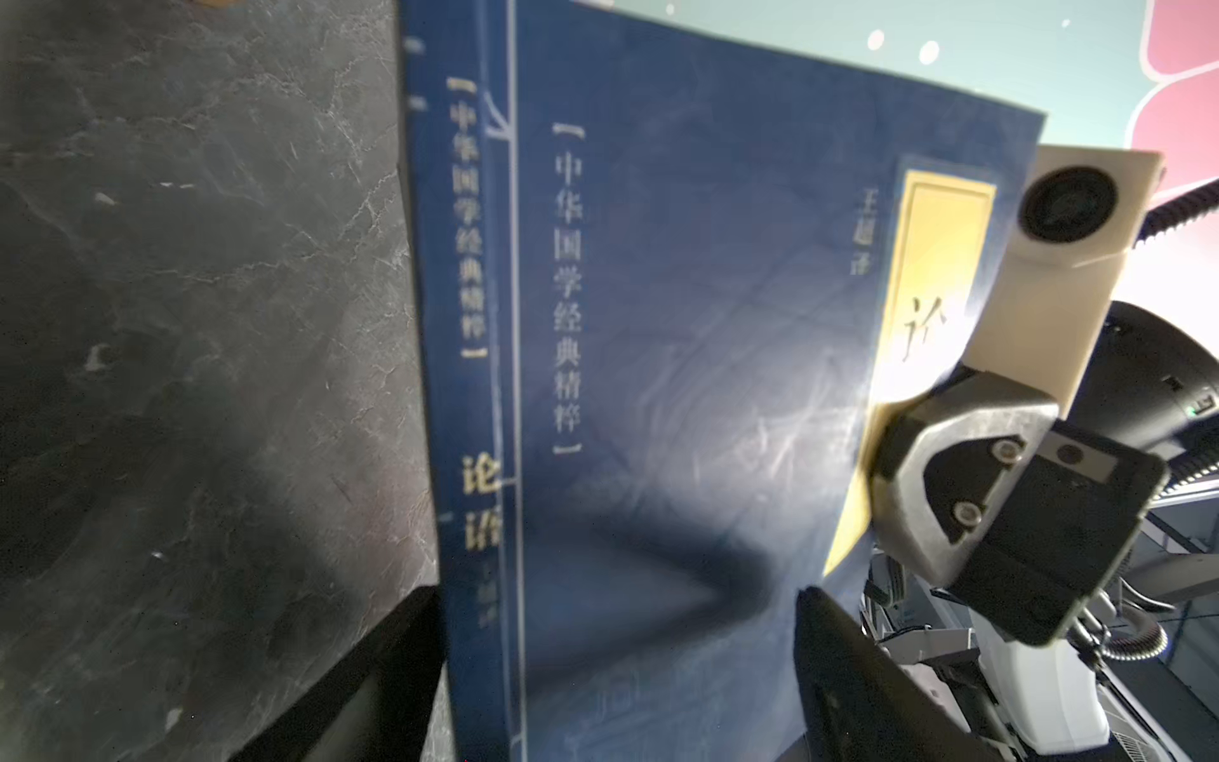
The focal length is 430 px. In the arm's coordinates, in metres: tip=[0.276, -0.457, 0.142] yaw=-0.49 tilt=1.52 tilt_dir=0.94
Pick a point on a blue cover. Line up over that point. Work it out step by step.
Blue cover: pixel (640, 173)
Going straight down, the gripper lands at: (167, 702)
Error right in the picture ≈ -0.078 m, ignoring height (the point only appears right of the landing spot because of the viewpoint)
Error up in the picture ≈ 0.014 m
Picture right, in the arm's axes = (cos(yaw), sin(yaw)) = (cos(-0.49), sin(-0.49)) = (0.882, -0.471)
Picture up, in the arm's axes = (-sin(yaw), cos(yaw)) = (0.471, 0.882)
Move = error right · picture right + error up · picture up = -0.078 · (0.882, -0.471) + 0.014 · (0.471, 0.882) = (-0.062, 0.049) m
New position = tip + move = (0.276, -0.457) + (-0.062, 0.049) = (0.214, -0.408) m
Distance to move = √((-0.062)² + 0.049²) = 0.079 m
Lined up to begin with (within 0.02 m)? 0.079 ≥ 0.02, so no
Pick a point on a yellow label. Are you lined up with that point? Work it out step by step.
Yellow label: pixel (946, 204)
Going straight down, the gripper lands at: (167, 702)
Error right in the picture ≈ -0.046 m, ignoring height (the point only appears right of the landing spot because of the viewpoint)
Error up in the picture ≈ 0.040 m
Picture right, in the arm's axes = (cos(yaw), sin(yaw)) = (cos(-0.49), sin(-0.49)) = (0.882, -0.471)
Picture up, in the arm's axes = (-sin(yaw), cos(yaw)) = (0.471, 0.882)
Move = error right · picture right + error up · picture up = -0.046 · (0.882, -0.471) + 0.040 · (0.471, 0.882) = (-0.022, 0.057) m
New position = tip + move = (0.276, -0.457) + (-0.022, 0.057) = (0.254, -0.400) m
Distance to move = √((-0.022)² + 0.057²) = 0.061 m
Lined up (within 0.02 m)? 0.061 ≥ 0.02, so no
